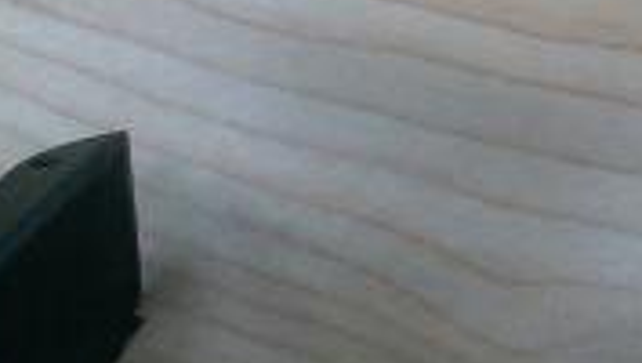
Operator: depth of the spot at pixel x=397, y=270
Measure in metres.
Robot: 0.104 m
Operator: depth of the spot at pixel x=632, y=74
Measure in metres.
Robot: 0.114 m
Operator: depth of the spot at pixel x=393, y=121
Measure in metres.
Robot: 0.113 m
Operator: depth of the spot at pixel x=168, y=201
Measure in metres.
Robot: 0.111 m
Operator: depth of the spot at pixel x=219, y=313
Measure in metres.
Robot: 0.104 m
